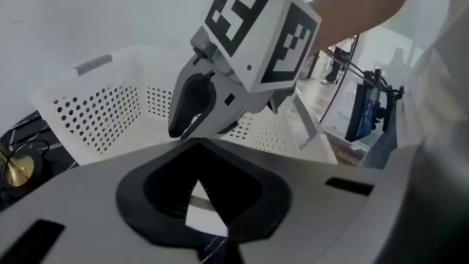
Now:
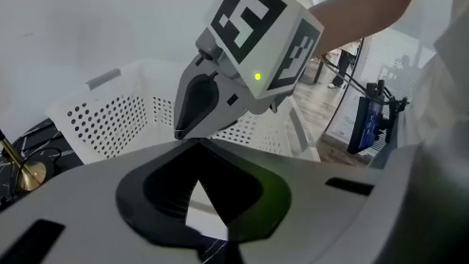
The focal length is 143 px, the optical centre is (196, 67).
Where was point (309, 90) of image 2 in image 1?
[303, 85]
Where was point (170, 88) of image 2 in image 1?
[165, 77]
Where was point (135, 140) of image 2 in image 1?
[127, 131]
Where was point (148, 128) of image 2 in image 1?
[142, 119]
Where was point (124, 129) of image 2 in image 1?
[116, 120]
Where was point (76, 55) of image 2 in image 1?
[66, 43]
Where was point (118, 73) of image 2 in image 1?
[109, 59]
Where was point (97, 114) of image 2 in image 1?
[86, 102]
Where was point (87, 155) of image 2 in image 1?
[76, 148]
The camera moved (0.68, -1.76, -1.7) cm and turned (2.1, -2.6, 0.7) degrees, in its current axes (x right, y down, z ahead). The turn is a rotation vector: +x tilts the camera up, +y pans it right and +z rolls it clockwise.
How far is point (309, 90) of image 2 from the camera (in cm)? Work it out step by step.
Match in image 1: (303, 85)
Lens distortion: too large to triangulate
Depth ≈ 213.8 cm
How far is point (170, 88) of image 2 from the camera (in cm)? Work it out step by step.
Match in image 1: (165, 77)
Lens distortion: small
Without the rotation = (165, 77) rotated by (-2.1, 2.6, -0.7) degrees = (172, 83)
Disparity in y = 83 - 88 = -5 px, too small to triangulate
Depth ≈ 37.3 cm
